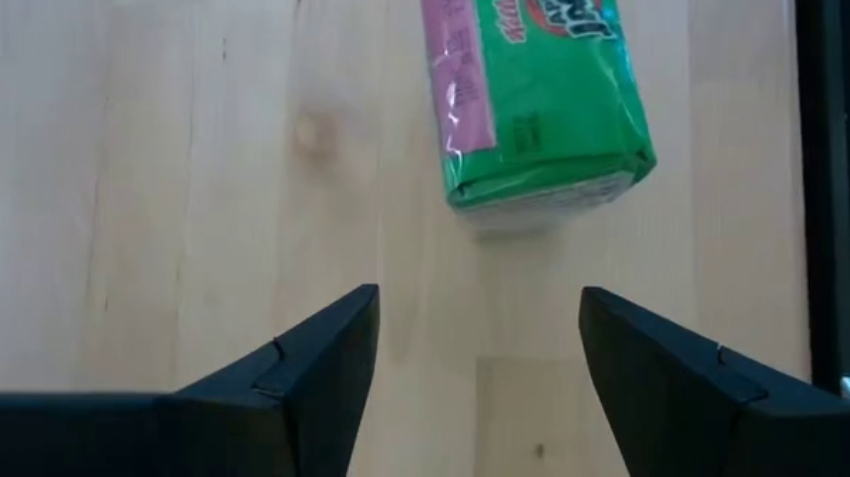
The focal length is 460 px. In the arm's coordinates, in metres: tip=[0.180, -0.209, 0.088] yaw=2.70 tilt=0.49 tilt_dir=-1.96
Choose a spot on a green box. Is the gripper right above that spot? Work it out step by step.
Green box: at (537, 70)
Spot straight below the gripper: (466, 298)
Offset right in the picture ≈ 0.011 m
Offset up in the picture ≈ 0.044 m
Picture right, in the arm's axes = (cos(yaw), sin(yaw)) = (cos(2.70), sin(2.70)) = (-0.904, 0.427)
Picture up, in the arm's axes = (-sin(yaw), cos(yaw)) = (-0.427, -0.904)
Move = offset right * picture right + offset up * picture up = 0.011 * (-0.904, 0.427) + 0.044 * (-0.427, -0.904) = (-0.029, -0.035) m
New position = tip + move = (0.180, -0.209) + (-0.029, -0.035) = (0.151, -0.244) m
Length of the move = sqrt((-0.029)^2 + (-0.035)^2) = 0.045 m
Lined up (within 0.02 m)? 0.045 >= 0.02, so no
